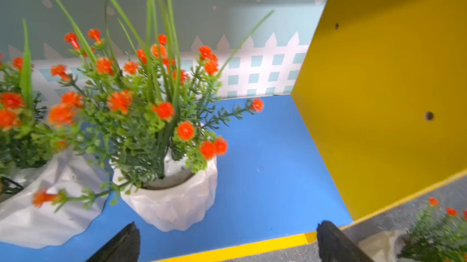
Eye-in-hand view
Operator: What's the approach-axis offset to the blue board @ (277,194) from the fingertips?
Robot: Roughly 10.3 centimeters
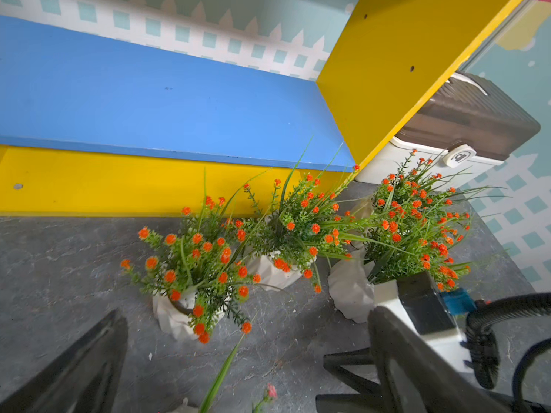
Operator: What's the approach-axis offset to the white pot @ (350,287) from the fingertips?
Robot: Roughly 19.1 centimeters
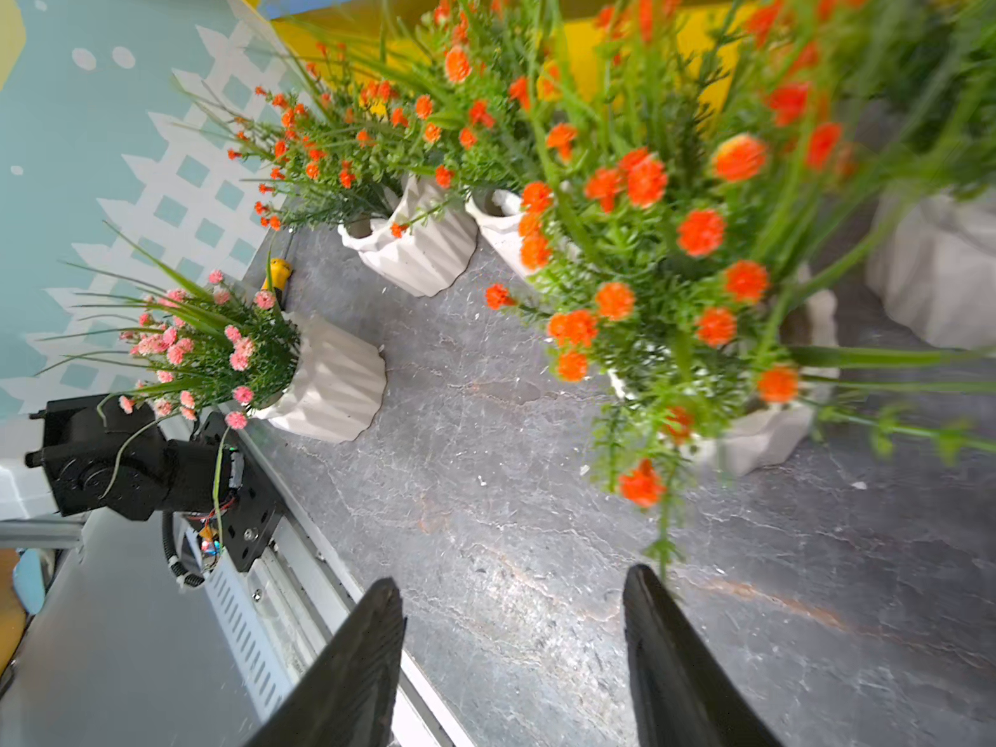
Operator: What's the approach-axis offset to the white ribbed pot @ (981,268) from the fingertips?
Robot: Roughly 8.3 centimeters
